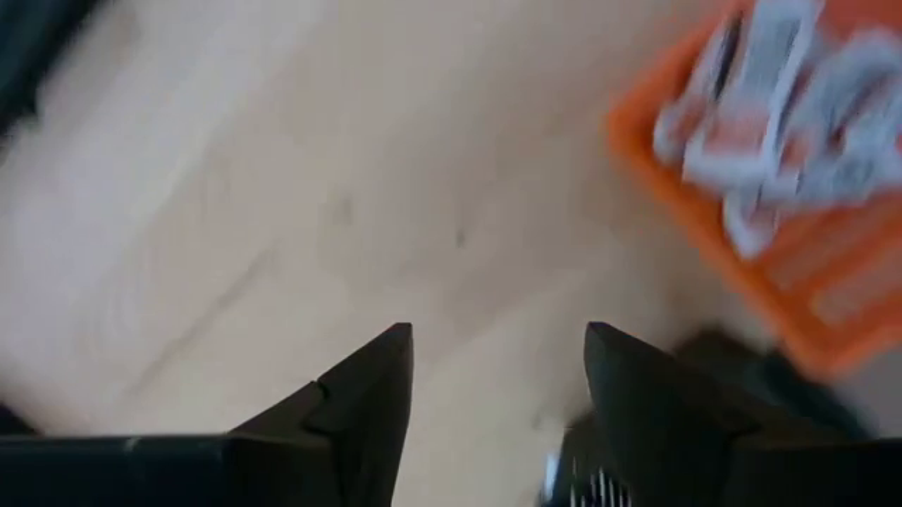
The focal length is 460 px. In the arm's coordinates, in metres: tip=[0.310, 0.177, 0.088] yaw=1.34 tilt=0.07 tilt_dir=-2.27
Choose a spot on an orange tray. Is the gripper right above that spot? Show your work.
Orange tray: at (822, 283)
Going straight down, the gripper lands at: (492, 235)
Offset right in the picture: about 0.119 m
Offset up in the picture: about -0.007 m
Picture right, in the arm's axes = (cos(yaw), sin(yaw)) = (cos(1.34), sin(1.34)) = (0.229, 0.973)
Picture up, in the arm's axes = (-sin(yaw), cos(yaw)) = (-0.973, 0.229)
Move = offset right * picture right + offset up * picture up = 0.119 * (0.229, 0.973) + (-0.007) * (-0.973, 0.229) = (0.034, 0.114) m
New position = tip + move = (0.310, 0.177) + (0.034, 0.114) = (0.344, 0.291) m
Distance to move = sqrt(0.034^2 + 0.114^2) = 0.119 m
Lined up (within 0.02 m)? 0.119 >= 0.02, so no
